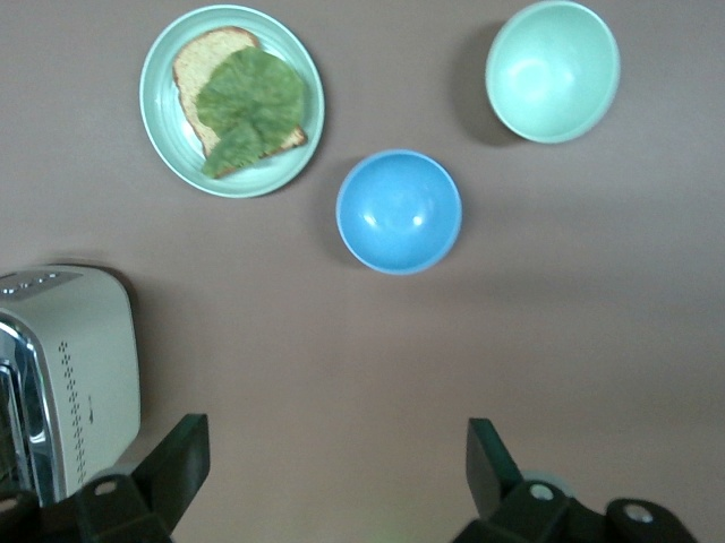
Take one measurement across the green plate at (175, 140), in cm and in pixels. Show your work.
Real size ≈ 20.0 cm
Opposite edges: (141, 101), (323, 101)
Apparent size = 323 − 141 = 182 px
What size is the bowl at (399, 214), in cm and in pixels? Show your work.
Real size ≈ 13.7 cm
Opposite edges: (399, 149), (399, 274)
Apparent size = 274 − 149 = 125 px
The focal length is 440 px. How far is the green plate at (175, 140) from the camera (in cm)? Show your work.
Depth = focal length × real size / apparent size = 440 × 20.0 / 182 = 48.4 cm
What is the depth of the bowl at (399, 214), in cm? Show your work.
Depth = focal length × real size / apparent size = 440 × 13.7 / 125 = 48.2 cm
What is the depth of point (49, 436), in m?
0.405
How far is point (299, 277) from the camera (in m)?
0.552
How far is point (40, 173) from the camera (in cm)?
51.4
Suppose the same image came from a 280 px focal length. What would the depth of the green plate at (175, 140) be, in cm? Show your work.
Depth = focal length × real size / apparent size = 280 × 20.0 / 182 = 30.8 cm
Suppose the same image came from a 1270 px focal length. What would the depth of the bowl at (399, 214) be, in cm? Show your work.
Depth = focal length × real size / apparent size = 1270 × 13.7 / 125 = 139.2 cm
